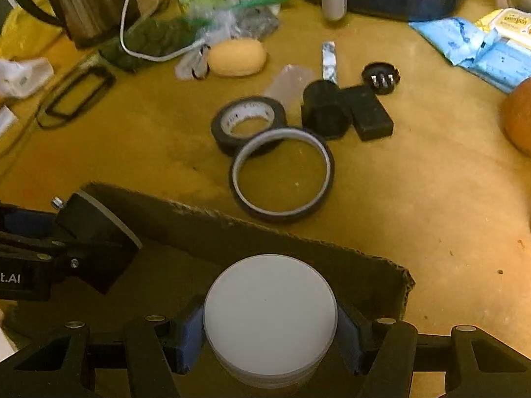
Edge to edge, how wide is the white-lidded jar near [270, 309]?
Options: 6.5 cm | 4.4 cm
4.4 cm
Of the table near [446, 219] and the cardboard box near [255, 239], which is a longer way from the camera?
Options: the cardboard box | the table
the table
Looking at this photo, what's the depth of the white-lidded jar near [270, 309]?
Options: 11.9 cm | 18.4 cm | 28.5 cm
11.9 cm
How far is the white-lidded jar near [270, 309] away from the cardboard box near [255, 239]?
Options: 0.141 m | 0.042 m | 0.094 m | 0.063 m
0.094 m
